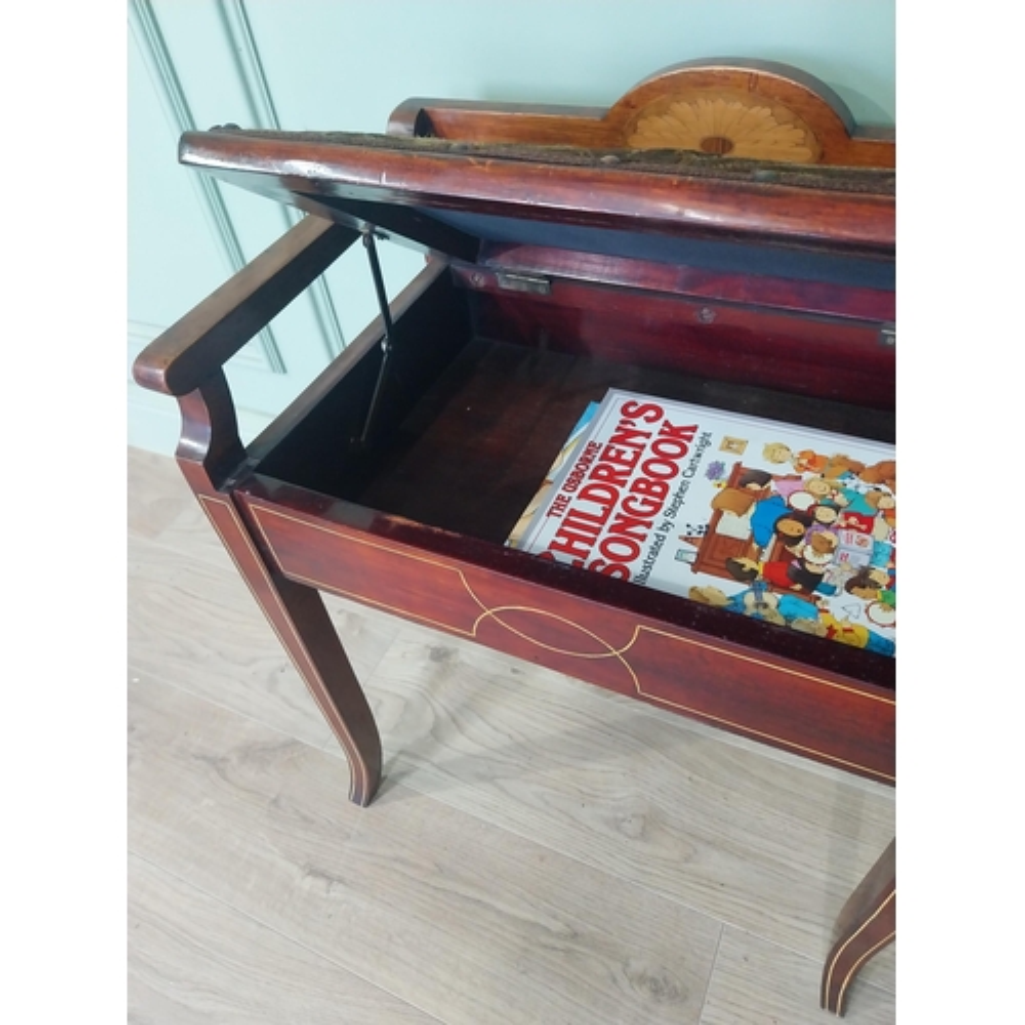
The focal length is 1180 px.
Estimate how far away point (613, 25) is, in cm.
89.8
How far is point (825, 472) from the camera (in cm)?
91.2
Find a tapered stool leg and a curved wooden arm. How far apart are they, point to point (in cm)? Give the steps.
Tapered stool leg: at (862, 929), depth ≈ 92.5 cm
Curved wooden arm: at (240, 308), depth ≈ 85.7 cm
Difference in the image plane ≈ 67.1 cm
Depth difference = 92.5 - 85.7 = 6.8 cm
Straight-line distance = √(difference in the image plane² + depth difference²) = √(67.1² + 6.8²) = 67.4 cm
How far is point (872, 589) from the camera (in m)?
0.833
